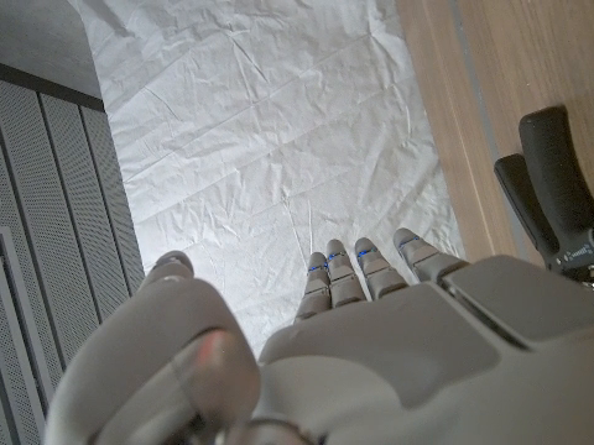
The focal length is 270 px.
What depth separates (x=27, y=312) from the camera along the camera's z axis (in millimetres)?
1069

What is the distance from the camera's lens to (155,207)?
2.589ft

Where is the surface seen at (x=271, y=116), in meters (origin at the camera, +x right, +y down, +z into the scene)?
(-0.063, -0.235, 0.677)

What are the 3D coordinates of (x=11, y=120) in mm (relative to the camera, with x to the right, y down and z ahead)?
(-1288, -422, 1206)

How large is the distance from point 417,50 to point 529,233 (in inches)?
16.16

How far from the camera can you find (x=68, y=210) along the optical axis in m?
1.331

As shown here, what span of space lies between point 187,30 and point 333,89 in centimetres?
43.6

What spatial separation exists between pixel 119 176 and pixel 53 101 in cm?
44.2

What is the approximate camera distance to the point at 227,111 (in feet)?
2.335

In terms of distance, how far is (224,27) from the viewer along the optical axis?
70.8cm

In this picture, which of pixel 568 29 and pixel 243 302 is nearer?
pixel 568 29

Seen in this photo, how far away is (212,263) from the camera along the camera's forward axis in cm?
73.6

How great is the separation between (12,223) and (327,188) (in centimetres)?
135.1

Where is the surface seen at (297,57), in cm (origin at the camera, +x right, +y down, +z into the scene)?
(0.0, -35.1, 65.5)

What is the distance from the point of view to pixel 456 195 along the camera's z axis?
1.719 ft

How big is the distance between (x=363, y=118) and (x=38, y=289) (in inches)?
56.67

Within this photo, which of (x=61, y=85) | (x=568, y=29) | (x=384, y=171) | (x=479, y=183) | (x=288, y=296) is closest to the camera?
(x=568, y=29)

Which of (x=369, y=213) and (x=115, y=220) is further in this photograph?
(x=115, y=220)

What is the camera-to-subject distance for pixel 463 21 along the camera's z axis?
31.1 cm

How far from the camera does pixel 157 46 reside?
0.773m

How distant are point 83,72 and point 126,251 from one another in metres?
0.915

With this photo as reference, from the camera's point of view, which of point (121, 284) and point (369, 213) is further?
point (121, 284)

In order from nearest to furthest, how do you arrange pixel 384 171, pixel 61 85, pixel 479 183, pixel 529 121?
pixel 529 121 < pixel 479 183 < pixel 384 171 < pixel 61 85
